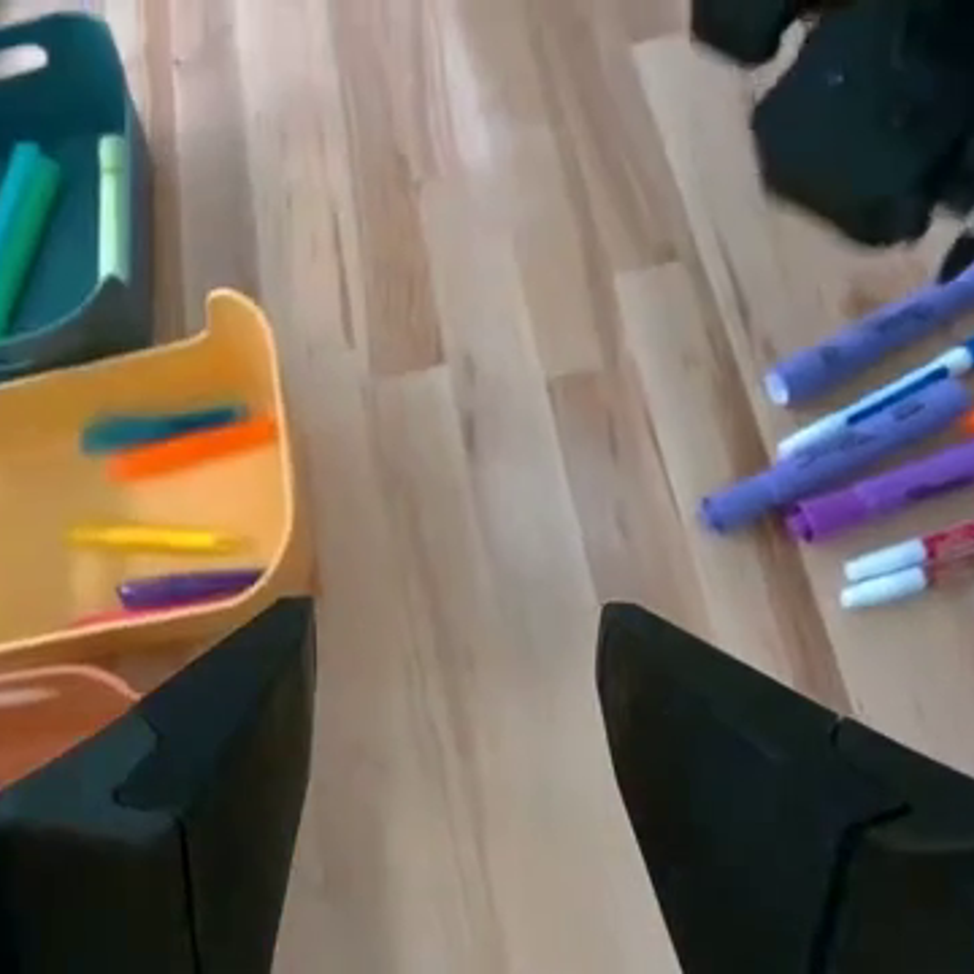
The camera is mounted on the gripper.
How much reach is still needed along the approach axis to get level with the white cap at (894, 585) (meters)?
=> 0.223 m
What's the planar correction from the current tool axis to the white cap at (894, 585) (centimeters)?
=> 19.2 cm right, then 9.9 cm down
